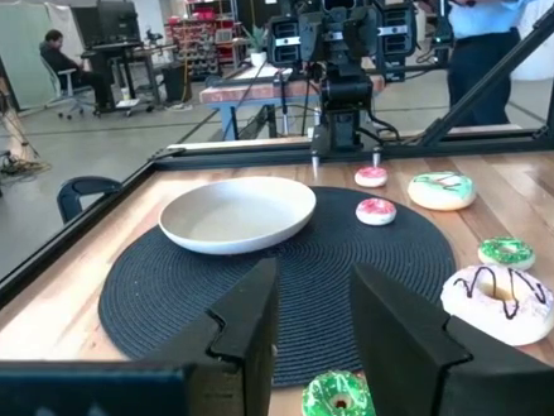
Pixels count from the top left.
**Question:** If you stretched a string from the surface at (100, 23) straight to the surface at (152, 37), how long would it be? Measure in inches. A rough figure will do. Tell me briefly.
**Answer:** Close to 22 in.

**Question:** How far is the surface at (5, 206) to the surface at (278, 159)? Measure in inches. A rough figure will do. Tell me briefly.
**Answer:** They're about 123 in apart.

**Question:** Give me the depth of the surface at (452, 367). Measure in inches. A rough figure will do. Tell me briefly.
**Answer:** I'd estimate 2 in.

